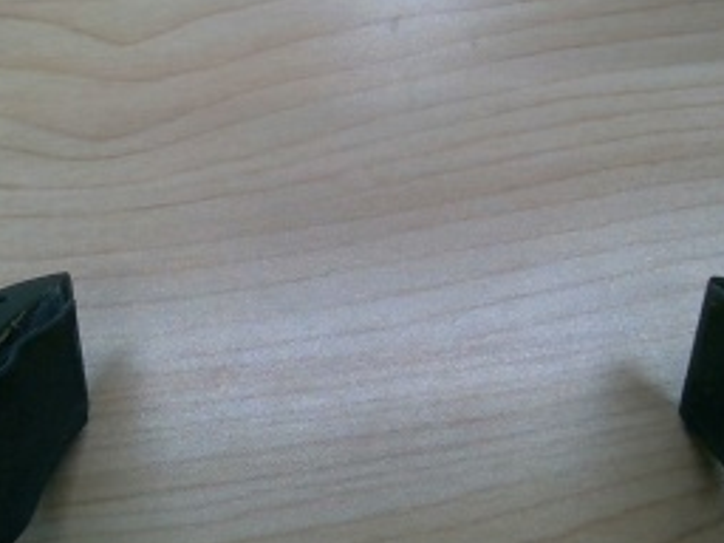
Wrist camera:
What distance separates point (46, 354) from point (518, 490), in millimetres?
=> 70
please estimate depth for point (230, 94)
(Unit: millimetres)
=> 125
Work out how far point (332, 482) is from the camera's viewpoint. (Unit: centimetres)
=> 9.3
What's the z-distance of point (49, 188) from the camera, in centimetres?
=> 11.3
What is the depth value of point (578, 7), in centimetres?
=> 14.0
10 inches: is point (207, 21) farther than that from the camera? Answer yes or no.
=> no
